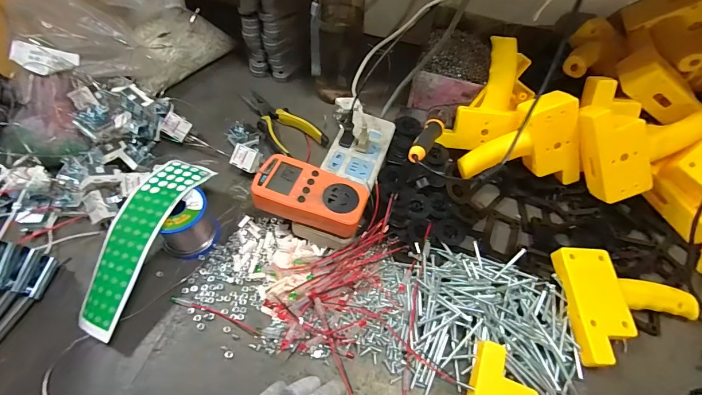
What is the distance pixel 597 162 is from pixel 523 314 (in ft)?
0.741

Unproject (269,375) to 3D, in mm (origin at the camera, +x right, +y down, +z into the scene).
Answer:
(-81, 178, 357)

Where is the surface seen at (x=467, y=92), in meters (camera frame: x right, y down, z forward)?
(0.181, -0.164, 0.552)

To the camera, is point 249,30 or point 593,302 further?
point 249,30

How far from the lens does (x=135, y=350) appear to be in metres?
0.366

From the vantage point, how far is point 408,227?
45.5cm

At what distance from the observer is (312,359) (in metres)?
0.366

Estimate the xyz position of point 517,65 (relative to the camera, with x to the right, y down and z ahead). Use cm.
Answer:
(23.3, -18.5, 49.7)

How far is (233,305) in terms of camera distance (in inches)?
15.57

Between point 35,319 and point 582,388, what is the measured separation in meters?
0.583

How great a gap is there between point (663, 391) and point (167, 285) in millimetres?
552

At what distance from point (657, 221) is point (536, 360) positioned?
0.306 m

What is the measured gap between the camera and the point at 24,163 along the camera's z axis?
412 millimetres

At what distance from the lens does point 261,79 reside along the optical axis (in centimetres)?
64.5

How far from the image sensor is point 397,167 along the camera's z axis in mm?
518

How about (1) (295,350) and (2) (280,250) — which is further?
(2) (280,250)

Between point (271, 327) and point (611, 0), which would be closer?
point (271, 327)

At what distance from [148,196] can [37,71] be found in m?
0.222

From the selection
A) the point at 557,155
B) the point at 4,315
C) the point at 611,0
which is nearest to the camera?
the point at 4,315

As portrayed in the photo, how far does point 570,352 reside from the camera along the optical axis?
15.35 inches

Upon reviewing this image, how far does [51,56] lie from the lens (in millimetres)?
456

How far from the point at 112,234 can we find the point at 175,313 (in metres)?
0.108

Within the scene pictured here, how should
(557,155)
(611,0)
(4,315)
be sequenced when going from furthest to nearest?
(611,0) > (557,155) > (4,315)
